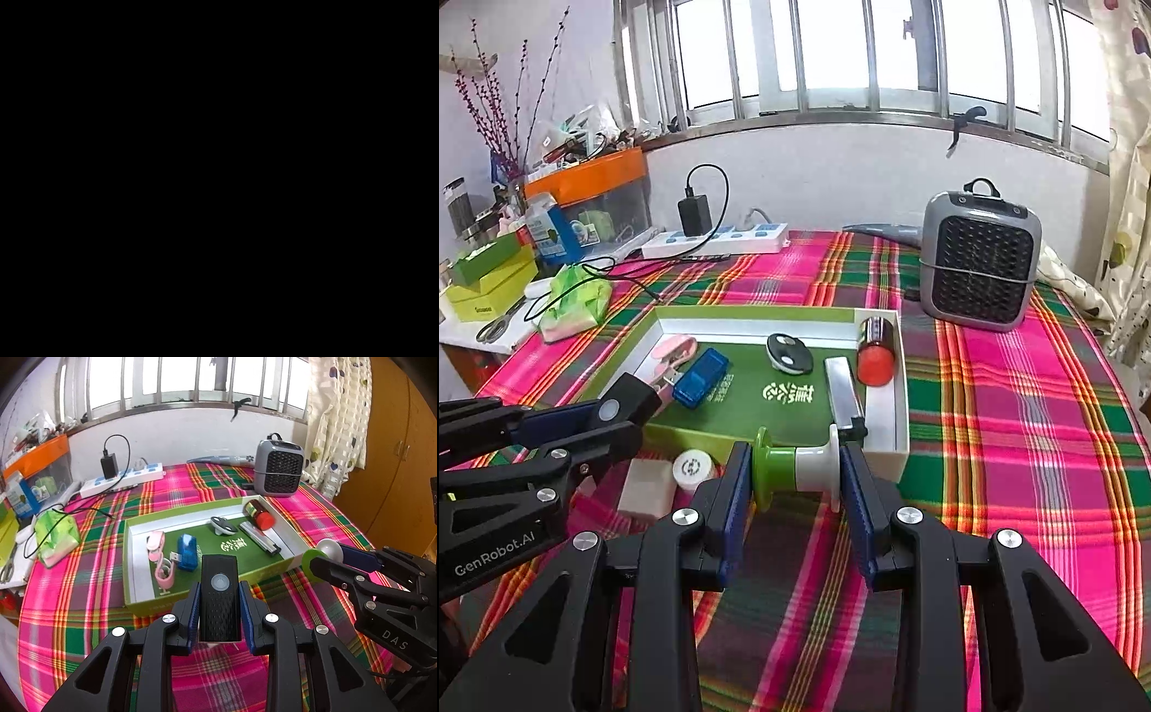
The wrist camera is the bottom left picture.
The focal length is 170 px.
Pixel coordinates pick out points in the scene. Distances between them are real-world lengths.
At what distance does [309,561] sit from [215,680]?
146 mm

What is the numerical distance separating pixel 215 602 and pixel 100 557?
8.57 inches

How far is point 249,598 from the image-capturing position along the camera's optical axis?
0.095 meters

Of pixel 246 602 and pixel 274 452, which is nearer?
pixel 246 602

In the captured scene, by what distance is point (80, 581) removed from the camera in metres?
0.184

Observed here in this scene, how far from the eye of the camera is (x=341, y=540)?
27.7 centimetres

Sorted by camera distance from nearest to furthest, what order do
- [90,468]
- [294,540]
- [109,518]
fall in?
[294,540] → [109,518] → [90,468]

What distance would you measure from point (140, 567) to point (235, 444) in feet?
2.083

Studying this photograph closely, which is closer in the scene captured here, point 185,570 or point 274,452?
point 185,570

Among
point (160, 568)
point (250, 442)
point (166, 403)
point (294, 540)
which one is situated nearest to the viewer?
point (160, 568)

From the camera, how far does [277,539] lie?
0.872ft

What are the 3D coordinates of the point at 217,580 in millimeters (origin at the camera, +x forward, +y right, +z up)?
(114, 0, -26)

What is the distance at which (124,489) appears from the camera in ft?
1.232

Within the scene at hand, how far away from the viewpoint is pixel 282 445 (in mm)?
286

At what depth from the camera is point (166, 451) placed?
1.842 ft

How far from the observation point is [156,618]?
0.167 m

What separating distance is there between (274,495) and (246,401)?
1.555 feet

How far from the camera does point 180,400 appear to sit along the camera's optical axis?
1.498 feet

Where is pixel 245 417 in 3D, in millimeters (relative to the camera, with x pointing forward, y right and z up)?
(546, 115, 517)

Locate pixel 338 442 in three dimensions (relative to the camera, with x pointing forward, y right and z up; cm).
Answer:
(57.9, 61.5, 51.6)

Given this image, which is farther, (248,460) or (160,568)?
(248,460)

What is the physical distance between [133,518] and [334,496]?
1.142m

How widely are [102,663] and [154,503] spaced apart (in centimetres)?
31.7
